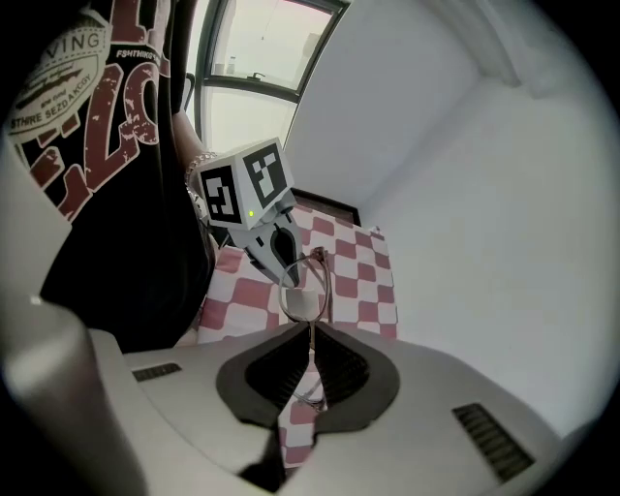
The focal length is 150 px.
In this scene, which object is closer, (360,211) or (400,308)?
(400,308)

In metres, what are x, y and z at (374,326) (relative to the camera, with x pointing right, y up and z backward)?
(0.204, -0.258, -0.420)

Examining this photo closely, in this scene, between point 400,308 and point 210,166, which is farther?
point 400,308

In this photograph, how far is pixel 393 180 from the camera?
129.2 centimetres

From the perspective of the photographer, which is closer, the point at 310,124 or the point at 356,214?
the point at 310,124

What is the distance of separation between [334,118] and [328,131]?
115 millimetres

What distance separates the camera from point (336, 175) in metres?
1.411

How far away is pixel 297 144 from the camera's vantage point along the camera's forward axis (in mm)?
1123

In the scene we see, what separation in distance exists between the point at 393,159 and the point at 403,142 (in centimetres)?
18.5

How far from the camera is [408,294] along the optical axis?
0.966 m

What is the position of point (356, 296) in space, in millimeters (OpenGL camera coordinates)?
(146, -159, -446)

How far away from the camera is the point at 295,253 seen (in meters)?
0.225

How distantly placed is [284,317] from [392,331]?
0.389 meters

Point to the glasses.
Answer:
[307,288]

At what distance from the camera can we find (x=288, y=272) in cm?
21.0

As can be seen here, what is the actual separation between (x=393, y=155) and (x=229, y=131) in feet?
5.468

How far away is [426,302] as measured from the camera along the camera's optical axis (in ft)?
2.658

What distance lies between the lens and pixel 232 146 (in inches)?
52.02
